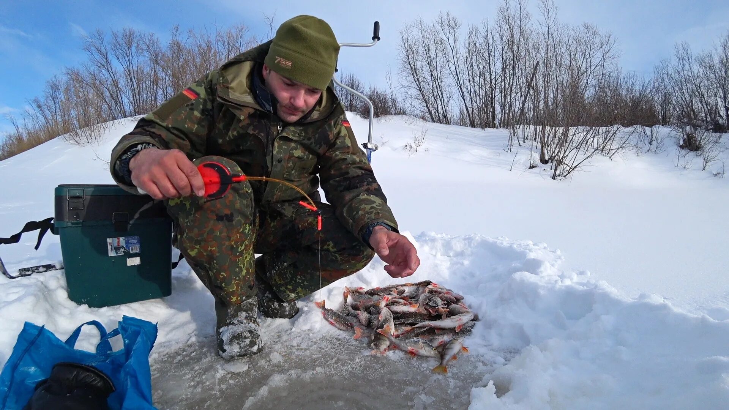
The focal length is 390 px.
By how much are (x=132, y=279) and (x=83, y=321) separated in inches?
10.1

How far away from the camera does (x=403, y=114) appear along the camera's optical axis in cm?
1576

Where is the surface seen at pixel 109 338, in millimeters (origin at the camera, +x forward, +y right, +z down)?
(1401, -921, 480)

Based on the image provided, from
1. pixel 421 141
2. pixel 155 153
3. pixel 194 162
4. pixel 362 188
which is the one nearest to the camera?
pixel 155 153

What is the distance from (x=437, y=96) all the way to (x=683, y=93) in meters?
8.65

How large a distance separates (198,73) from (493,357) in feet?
41.1

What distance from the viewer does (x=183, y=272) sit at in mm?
2344

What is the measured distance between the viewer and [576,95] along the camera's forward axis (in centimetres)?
816

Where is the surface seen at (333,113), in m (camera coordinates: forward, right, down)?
(1.95, -0.16, -0.46)

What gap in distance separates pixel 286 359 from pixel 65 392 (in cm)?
75

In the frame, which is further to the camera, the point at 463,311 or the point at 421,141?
the point at 421,141

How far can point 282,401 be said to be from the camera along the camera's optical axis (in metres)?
1.36

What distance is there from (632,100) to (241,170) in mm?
14078

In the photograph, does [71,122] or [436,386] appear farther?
[71,122]

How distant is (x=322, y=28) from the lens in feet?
5.72

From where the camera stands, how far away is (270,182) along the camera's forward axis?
1.83 metres

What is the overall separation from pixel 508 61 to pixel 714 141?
6.25 m

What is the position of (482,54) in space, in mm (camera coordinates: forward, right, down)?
(14633, 4427, -5657)

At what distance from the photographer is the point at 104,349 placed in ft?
4.50

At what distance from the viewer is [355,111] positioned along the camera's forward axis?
16.2 meters

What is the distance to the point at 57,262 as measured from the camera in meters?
2.04

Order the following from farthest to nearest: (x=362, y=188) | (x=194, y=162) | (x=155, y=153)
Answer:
1. (x=362, y=188)
2. (x=194, y=162)
3. (x=155, y=153)

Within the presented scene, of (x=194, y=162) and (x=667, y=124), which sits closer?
(x=194, y=162)
